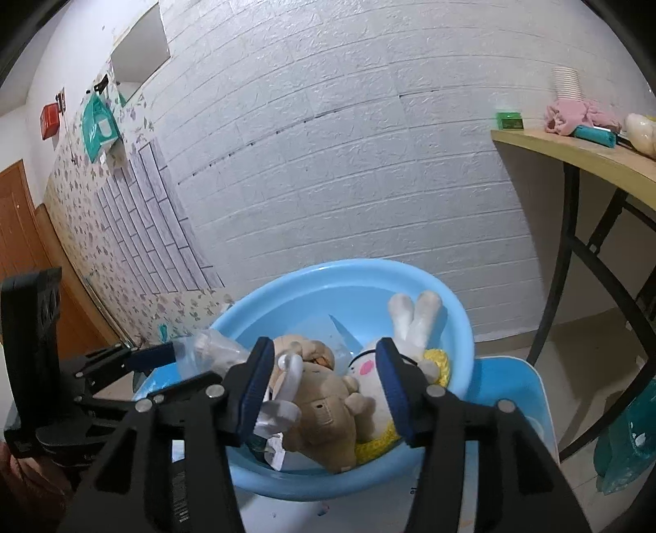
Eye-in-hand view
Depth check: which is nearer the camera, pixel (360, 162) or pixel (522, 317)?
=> pixel (360, 162)
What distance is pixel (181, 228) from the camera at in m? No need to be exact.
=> 0.77 m
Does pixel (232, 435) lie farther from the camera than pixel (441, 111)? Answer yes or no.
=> no
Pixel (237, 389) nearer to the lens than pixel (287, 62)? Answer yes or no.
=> yes
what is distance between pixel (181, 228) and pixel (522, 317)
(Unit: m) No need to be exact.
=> 1.21 m
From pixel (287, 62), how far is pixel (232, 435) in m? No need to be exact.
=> 0.66 m
